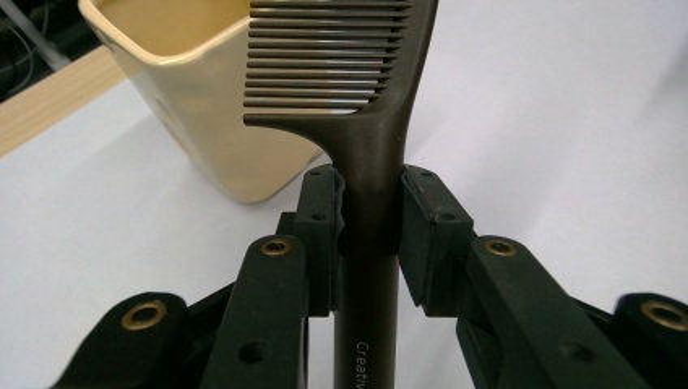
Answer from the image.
As for the dark comb at (369, 122) and pixel (116, 201), the farther away is pixel (116, 201).
The Euclidean distance from pixel (150, 59) to the dark comb at (369, 122) measures 9 cm.
Relative to the camera, pixel (299, 243) sits at a depth of 7 cm.
Pixel (299, 243) and pixel (192, 205) sit about 17 cm from each other.
The Euclidean distance from pixel (116, 201) to pixel (552, 226) measures 27 cm.
